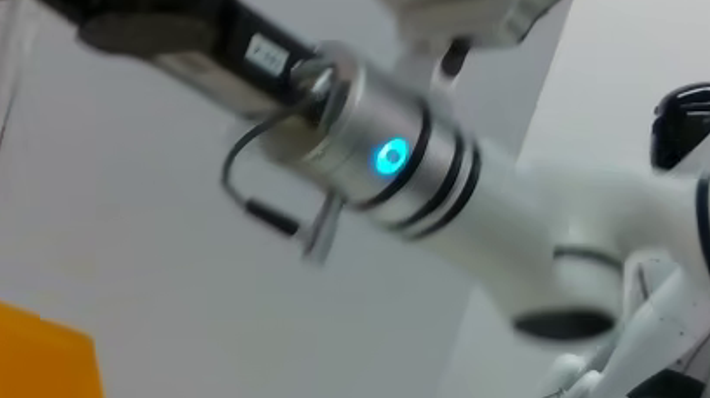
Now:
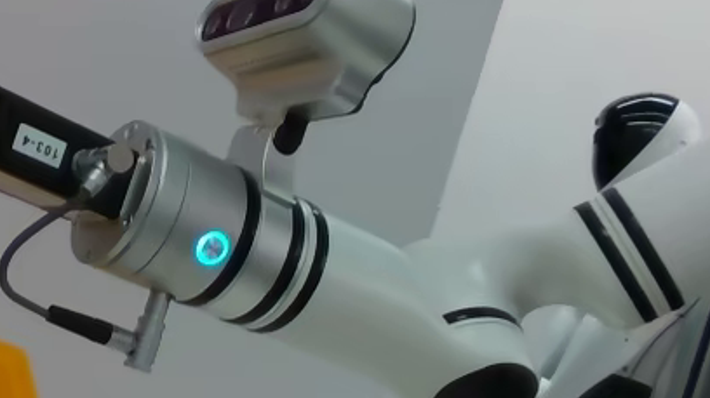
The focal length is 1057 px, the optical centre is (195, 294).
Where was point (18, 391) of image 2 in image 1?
[84, 378]
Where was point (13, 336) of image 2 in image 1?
[70, 319]
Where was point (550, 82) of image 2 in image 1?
[609, 69]
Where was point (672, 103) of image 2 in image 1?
out of view
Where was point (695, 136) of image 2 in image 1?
out of view
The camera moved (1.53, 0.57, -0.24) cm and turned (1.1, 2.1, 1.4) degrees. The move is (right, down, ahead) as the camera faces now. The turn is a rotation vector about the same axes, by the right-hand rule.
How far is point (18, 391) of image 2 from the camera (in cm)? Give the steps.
In image 1: (84, 378)
Lens distortion: small
Without the rotation = (84, 378) rotated by (-1.1, -2.1, -1.4) degrees = (47, 402)
Parallax in x = 47 - 18 = 29 px
Pixels from centre = 47 - 195 = -148 px
Depth = (focal length * move right - pixels from centre * move ahead) / parallax = (1057 * 1.53 - (-148) * (-0.24)) / 29 = (1617.21 - 35.52) / 29 = 1581.69 / 29 = 54.5 cm
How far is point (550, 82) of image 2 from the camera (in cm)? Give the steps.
In image 1: (609, 69)
Lens distortion: small
Without the rotation = (609, 69) rotated by (-1.1, -2.1, -1.4) degrees = (558, 84)
Parallax in x = 558 - 550 = 8 px, too small to triangulate
Depth by eye ≈ 231.0 cm
